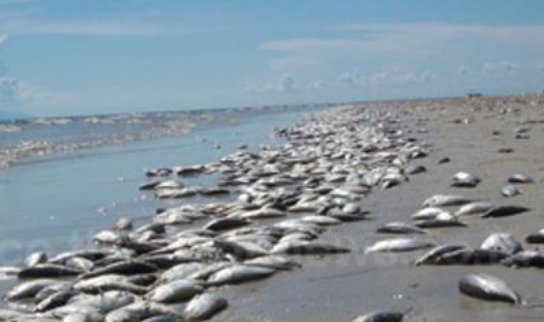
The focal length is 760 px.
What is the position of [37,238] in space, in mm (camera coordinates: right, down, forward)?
(-2409, 797, 7802)

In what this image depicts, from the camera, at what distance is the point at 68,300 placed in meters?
4.94

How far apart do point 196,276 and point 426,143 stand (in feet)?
38.4

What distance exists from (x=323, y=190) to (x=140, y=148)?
15.0m

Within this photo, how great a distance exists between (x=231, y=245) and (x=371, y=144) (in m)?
11.3

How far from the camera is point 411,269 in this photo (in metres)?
5.14

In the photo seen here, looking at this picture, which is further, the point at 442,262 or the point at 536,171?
the point at 536,171

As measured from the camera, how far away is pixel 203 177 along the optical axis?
520 inches

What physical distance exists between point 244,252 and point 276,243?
398mm

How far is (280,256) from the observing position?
576 cm

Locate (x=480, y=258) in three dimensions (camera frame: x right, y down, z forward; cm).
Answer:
(140, 66, 507)

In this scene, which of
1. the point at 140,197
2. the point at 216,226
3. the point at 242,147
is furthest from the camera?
the point at 242,147

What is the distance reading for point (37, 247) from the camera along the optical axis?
7.23m

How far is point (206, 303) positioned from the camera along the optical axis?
457 centimetres

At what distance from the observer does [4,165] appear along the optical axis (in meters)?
19.4

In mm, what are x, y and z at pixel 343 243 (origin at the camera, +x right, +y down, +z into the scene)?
(585, 680, 6201)

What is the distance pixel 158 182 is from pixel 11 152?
13.8m

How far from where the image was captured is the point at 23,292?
5306mm

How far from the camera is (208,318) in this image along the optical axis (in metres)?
4.47

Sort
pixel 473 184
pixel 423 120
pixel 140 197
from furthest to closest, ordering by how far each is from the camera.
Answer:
pixel 423 120, pixel 140 197, pixel 473 184

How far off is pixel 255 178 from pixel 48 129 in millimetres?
39005

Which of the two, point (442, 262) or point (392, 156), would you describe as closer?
point (442, 262)

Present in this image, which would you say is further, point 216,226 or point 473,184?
point 473,184
